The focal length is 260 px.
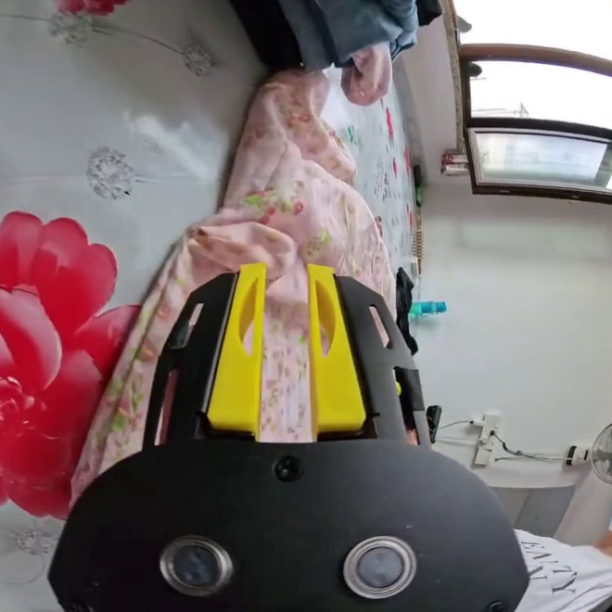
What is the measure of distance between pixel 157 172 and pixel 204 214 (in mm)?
52

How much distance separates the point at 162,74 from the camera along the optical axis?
0.124 metres

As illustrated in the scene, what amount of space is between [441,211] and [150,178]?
6.596 feet

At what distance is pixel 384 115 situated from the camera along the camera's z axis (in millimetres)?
743

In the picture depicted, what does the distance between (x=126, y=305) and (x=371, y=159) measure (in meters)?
0.673

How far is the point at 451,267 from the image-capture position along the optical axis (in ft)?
5.269

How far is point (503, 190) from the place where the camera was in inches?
46.16

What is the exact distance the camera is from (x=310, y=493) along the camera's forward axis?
0.157ft

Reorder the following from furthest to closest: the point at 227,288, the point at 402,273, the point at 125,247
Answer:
the point at 402,273 → the point at 125,247 → the point at 227,288

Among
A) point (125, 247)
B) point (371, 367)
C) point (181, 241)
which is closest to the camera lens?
point (371, 367)

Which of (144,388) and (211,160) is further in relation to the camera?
(211,160)

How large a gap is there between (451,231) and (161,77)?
1939mm

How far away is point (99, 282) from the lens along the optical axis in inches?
4.98

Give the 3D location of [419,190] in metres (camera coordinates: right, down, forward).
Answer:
(0.861, -0.832, 1.715)

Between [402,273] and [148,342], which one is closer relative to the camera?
[148,342]

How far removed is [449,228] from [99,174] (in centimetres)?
198.5

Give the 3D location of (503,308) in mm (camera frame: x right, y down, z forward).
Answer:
(1252, 57, 1391)

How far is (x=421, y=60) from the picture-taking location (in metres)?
0.887

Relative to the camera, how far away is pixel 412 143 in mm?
1445

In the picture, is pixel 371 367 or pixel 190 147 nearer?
pixel 371 367

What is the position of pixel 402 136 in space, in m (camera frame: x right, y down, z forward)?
(0.527, -0.869, 1.133)

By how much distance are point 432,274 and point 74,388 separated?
72.81 inches

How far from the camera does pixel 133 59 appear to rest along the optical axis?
101 mm
